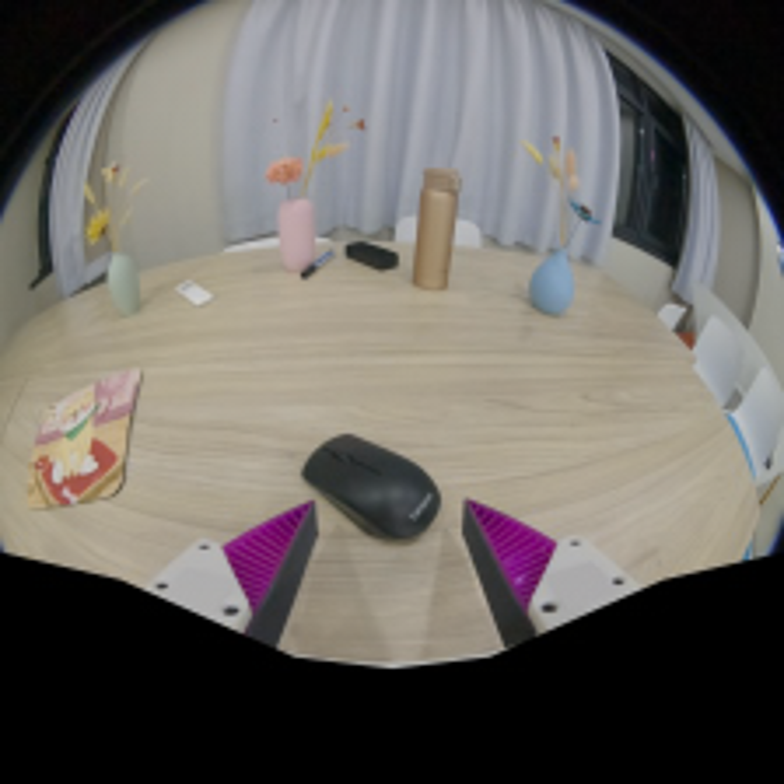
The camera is 21.6cm above the tabletop.
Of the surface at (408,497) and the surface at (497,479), the surface at (497,479) is lower.
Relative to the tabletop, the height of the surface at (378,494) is 3.2cm.
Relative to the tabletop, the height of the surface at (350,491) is 2.7cm.
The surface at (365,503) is 2.8cm above the tabletop.
